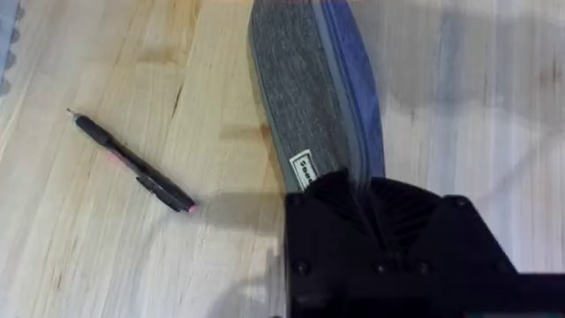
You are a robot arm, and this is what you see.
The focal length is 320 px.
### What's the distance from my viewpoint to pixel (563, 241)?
262mm

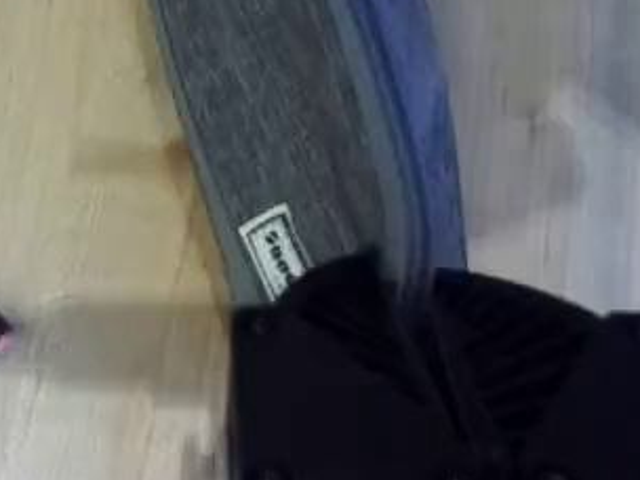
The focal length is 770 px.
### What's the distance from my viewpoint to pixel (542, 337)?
149mm

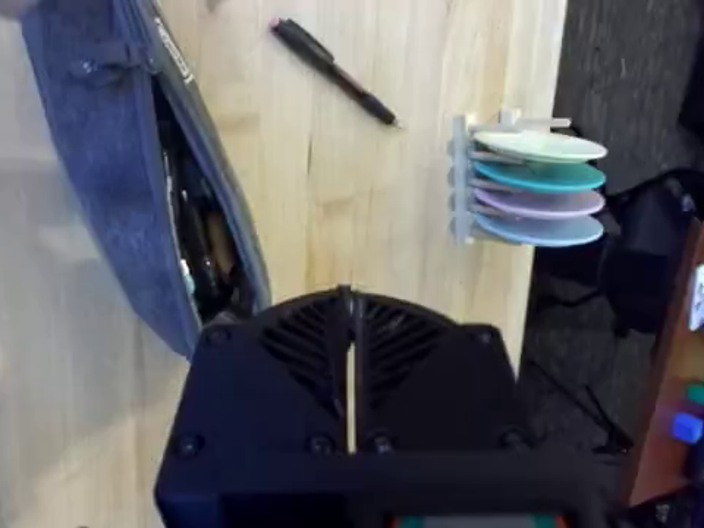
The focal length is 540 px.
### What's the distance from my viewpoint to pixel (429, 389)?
136mm

